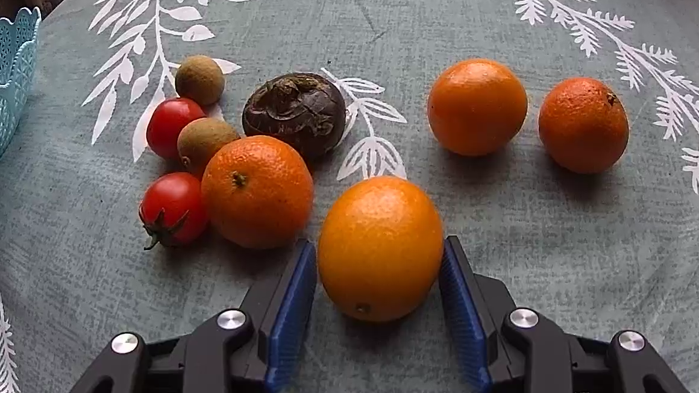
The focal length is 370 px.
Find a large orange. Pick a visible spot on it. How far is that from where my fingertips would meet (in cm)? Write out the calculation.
Where the fingertips would meet: at (380, 257), depth ≈ 12.9 cm
Large orange: at (379, 248), depth ≈ 9.4 cm
Ahead = object depth - fingertip depth = 9.4 - 12.9 = -3.5 cm
Right of the fingertips ≈ -0.1 cm
Down from the fingertips ≈ -1.2 cm
Straight-line distance = √(ahead² + right² + down²) = √((-3.5)² + (-0.1)² + (-1.2)²) = 3.7 cm
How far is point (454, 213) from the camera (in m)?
0.134
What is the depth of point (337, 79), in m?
0.183
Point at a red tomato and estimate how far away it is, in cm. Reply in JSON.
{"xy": [171, 207], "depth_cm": 11.5}
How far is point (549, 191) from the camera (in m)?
0.138
